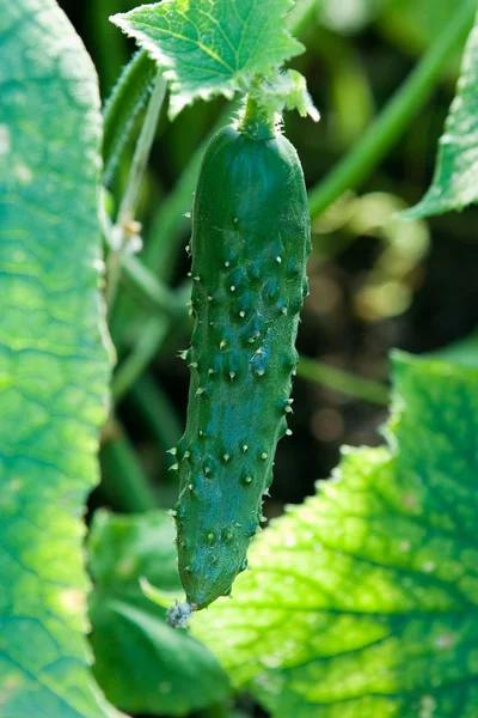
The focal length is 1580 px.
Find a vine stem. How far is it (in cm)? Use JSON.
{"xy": [134, 190], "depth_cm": 47.7}
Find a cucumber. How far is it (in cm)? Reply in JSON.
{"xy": [237, 348], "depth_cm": 38.3}
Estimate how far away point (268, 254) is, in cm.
37.8
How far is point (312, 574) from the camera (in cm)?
48.8
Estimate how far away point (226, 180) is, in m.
0.377
